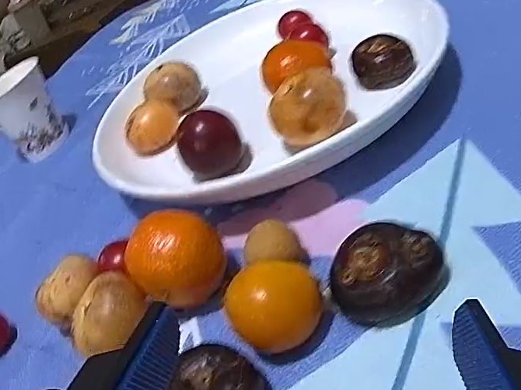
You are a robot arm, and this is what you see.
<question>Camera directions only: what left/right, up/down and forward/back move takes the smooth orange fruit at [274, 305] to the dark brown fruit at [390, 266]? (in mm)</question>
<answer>right: 44 millimetres; up: 13 millimetres; forward: 7 millimetres</answer>
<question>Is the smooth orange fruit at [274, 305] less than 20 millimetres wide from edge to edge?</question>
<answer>no</answer>
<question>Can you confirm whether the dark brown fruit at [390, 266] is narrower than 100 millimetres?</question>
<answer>yes</answer>
